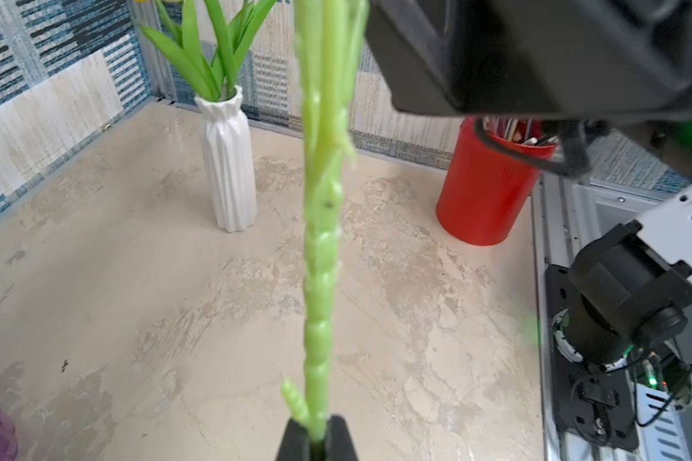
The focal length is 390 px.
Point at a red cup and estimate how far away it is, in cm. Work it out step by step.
Position in the image: (490, 181)
Edge pixels: (448, 169), (522, 206)
Span in pixels = sqrt((522 - 448)^2 + (206 - 169)^2) = 83 px
True span: about 10.2 cm
Depth = focal length * true span / span in pixels = 390 * 10.2 / 83 = 47.9 cm
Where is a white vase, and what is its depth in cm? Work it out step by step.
Position in the image: (225, 140)
Edge pixels: (204, 163), (253, 156)
Span in pixels = sqrt((253 - 204)^2 + (163 - 156)^2) = 49 px
True span: about 5.7 cm
Depth = focal length * true span / span in pixels = 390 * 5.7 / 49 = 45.4 cm
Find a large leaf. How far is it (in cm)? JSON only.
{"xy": [198, 79], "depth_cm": 40.6}
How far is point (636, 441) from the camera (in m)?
0.37
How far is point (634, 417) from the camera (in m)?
0.39
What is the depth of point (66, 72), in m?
0.63
